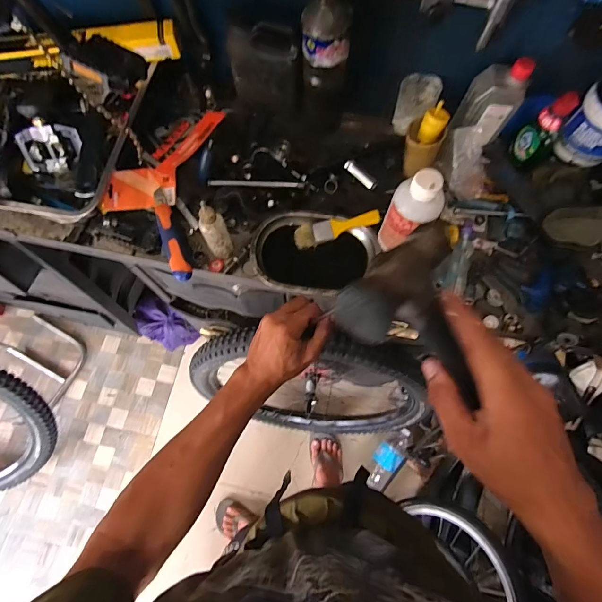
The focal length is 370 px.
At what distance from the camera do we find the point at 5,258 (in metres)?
0.869

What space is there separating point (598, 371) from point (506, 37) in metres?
0.944

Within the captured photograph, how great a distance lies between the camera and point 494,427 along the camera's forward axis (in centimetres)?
26.0

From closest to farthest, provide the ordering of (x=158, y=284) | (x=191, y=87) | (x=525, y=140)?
(x=525, y=140)
(x=191, y=87)
(x=158, y=284)

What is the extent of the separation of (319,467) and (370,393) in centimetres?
31.5

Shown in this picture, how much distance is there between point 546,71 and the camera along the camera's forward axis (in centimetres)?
61.8

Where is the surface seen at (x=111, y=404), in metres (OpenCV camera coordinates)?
(-0.738, 0.402, 1.438)

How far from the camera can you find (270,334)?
43.8 centimetres

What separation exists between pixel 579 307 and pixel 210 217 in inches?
24.60

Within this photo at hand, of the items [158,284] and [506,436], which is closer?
[506,436]

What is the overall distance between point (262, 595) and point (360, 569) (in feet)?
0.300

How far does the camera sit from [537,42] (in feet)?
1.893

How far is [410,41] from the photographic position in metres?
0.677

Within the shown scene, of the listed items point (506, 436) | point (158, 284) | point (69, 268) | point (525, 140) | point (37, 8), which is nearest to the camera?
point (506, 436)

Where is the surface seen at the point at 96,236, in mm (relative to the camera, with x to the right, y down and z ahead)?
(-381, -121, 688)

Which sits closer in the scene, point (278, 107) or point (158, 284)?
point (278, 107)

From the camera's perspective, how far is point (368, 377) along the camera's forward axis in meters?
1.338

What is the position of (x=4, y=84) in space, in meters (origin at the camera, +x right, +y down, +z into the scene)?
(-0.558, -0.409, 0.697)

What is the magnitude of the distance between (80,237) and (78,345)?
0.983 m

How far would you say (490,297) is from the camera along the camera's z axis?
0.637 metres

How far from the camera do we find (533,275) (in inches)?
25.54

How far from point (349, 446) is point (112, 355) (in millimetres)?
1009

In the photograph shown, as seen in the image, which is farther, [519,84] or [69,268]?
[69,268]
